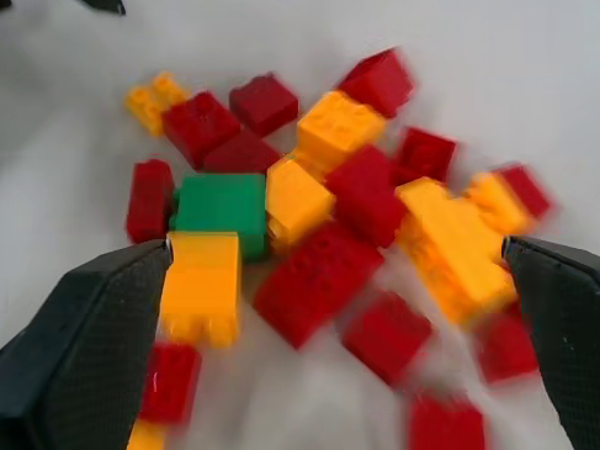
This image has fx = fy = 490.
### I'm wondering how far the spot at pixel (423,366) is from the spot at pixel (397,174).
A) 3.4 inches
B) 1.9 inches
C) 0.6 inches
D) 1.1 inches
A)

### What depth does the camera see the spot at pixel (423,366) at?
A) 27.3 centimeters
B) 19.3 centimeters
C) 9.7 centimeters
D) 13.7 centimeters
B)

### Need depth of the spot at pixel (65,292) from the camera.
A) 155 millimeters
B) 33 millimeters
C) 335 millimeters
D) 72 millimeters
D)

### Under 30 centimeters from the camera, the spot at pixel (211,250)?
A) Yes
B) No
A)

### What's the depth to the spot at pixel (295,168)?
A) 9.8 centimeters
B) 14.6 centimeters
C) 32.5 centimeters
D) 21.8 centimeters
D)

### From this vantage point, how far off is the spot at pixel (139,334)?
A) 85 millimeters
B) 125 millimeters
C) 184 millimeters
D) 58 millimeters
A)

